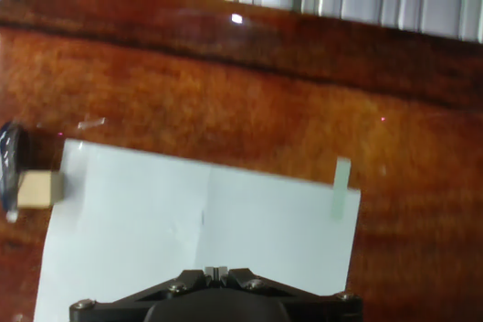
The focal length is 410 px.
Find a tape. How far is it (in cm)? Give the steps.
Location: (343, 163)
Endpoints: (335, 218), (344, 158)
Apparent size = sqrt((344 - 335)^2 + (218 - 158)^2) = 61 px
Real size ≈ 6.0 cm
Distance from the camera = focal length * real size / apparent size = 410 * 6.0 / 61 = 40.3 cm
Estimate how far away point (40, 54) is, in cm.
41.3
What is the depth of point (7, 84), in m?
0.413
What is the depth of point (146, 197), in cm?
41.1
